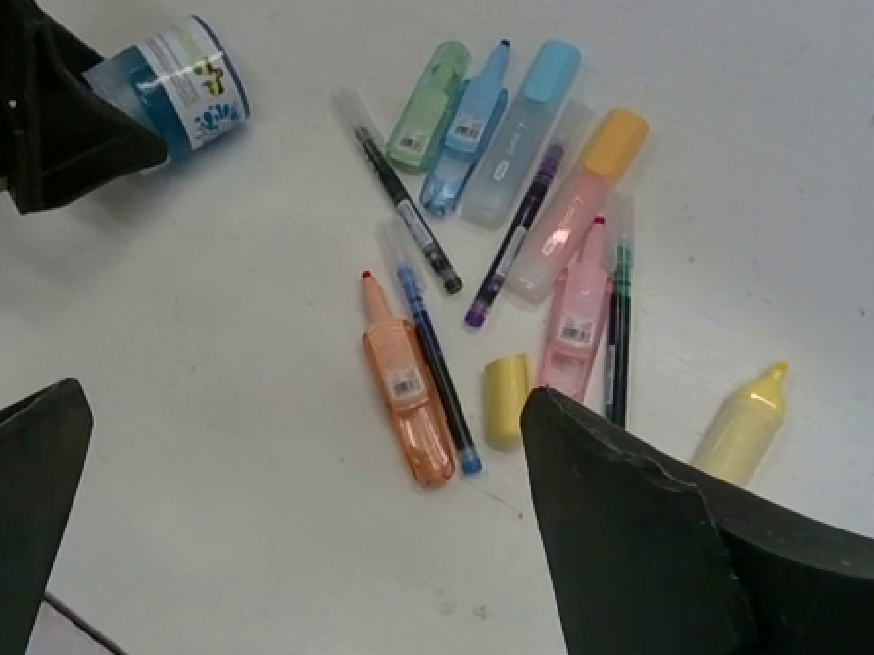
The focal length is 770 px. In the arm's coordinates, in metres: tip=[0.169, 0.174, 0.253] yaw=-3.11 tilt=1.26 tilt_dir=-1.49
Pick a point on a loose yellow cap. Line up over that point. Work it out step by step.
Loose yellow cap: at (506, 399)
Going straight down, the gripper lands at: (406, 534)
Error right in the picture ≈ 0.051 m
Error up in the picture ≈ 0.059 m
Picture right, in the arm's axes = (cos(yaw), sin(yaw)) = (cos(-3.11), sin(-3.11)) = (-1.000, -0.032)
Picture up, in the arm's axes = (-sin(yaw), cos(yaw)) = (0.032, -1.000)
Move = error right × picture right + error up × picture up = 0.051 × (-1.000, -0.032) + 0.059 × (0.032, -1.000) = (-0.049, -0.061) m
New position = tip + move = (0.169, 0.174) + (-0.049, -0.061) = (0.120, 0.113) m
Length of the move = √((-0.049)² + (-0.061)²) = 0.078 m
Lined up already (within 0.02 m)? 0.078 ≥ 0.02, so no
